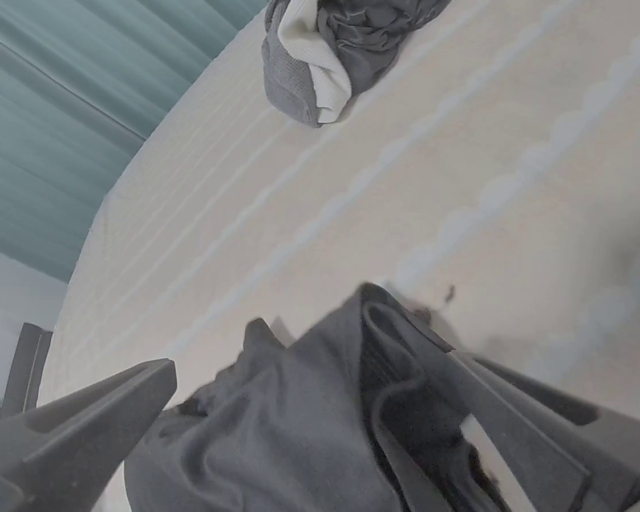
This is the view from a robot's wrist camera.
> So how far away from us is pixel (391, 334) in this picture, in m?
0.127
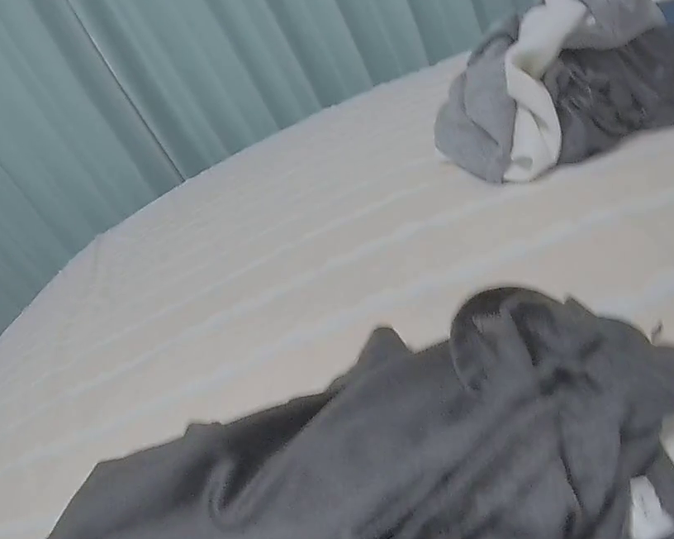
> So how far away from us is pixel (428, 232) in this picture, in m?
0.309
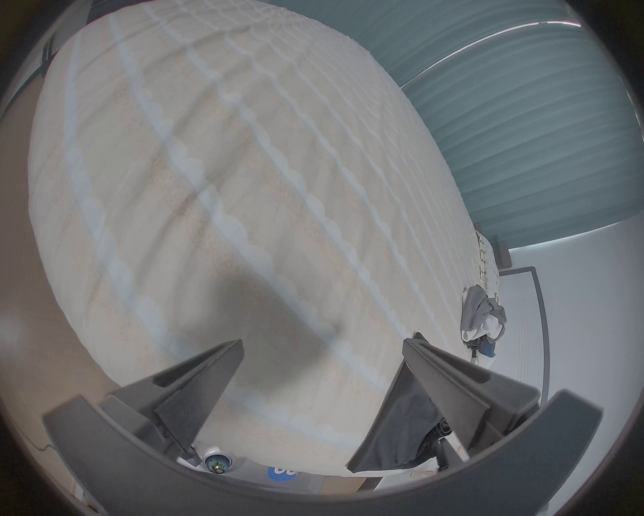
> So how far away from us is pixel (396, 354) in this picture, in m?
0.203
